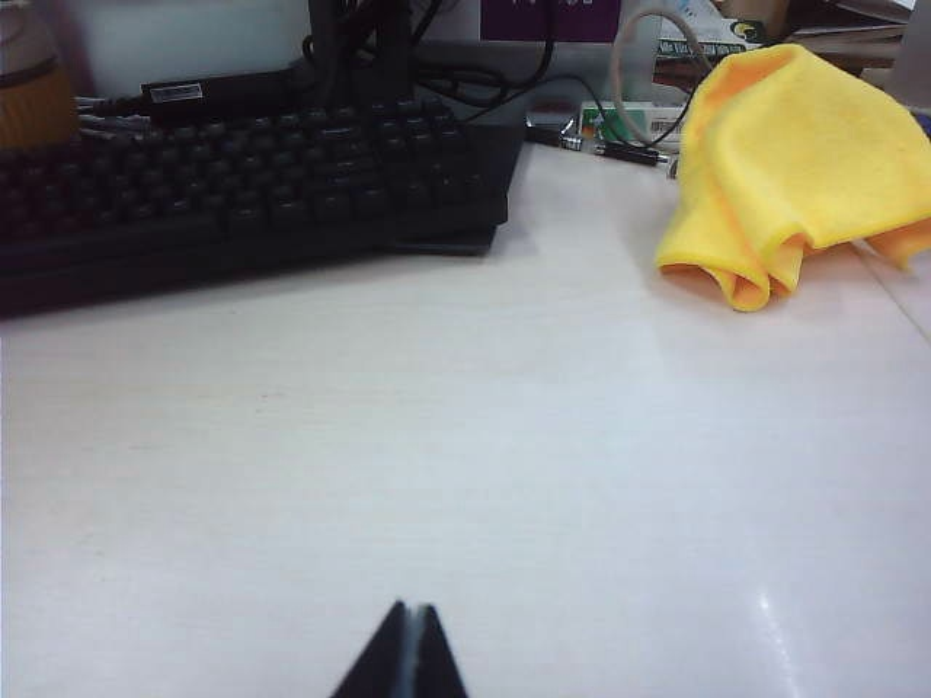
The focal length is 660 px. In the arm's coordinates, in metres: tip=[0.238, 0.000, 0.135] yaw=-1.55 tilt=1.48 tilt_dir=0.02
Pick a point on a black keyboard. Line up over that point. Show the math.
Black keyboard: pixel (218, 189)
Spot straight below the gripper: below the picture
Error right in the picture ≈ -0.148 m
Error up in the picture ≈ 0.321 m
Picture right, in the arm's axes = (cos(yaw), sin(yaw)) = (cos(-1.55), sin(-1.55)) = (0.021, -1.000)
Picture up, in the arm's axes = (-sin(yaw), cos(yaw)) = (1.000, 0.021)
Move = error right · picture right + error up · picture up = -0.148 · (0.021, -1.000) + 0.321 · (1.000, 0.021) = (0.318, 0.155) m
Goal = tip + move = (0.238, 0.000) + (0.318, 0.155) = (0.556, 0.155) m
Distance to move = √(0.318² + 0.155²) = 0.354 m
Lined up before moving (within 0.02 m)? 0.354 ≥ 0.02, so no
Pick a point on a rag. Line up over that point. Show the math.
Rag: pixel (792, 169)
Spot straight below the gripper: below the picture
Error right in the picture ≈ 0.183 m
Error up in the picture ≈ 0.311 m
Picture right, in the arm's axes = (cos(yaw), sin(yaw)) = (cos(-1.55), sin(-1.55)) = (0.021, -1.000)
Picture up, in the arm's axes = (-sin(yaw), cos(yaw)) = (1.000, 0.021)
Move = error right · picture right + error up · picture up = 0.183 · (0.021, -1.000) + 0.311 · (1.000, 0.021) = (0.315, -0.176) m
Goal = tip + move = (0.238, 0.000) + (0.315, -0.176) = (0.553, -0.176) m
Distance to move = √(0.315² + (-0.176)²) = 0.361 m
Lined up before moving (within 0.02 m)? 0.361 ≥ 0.02, so no
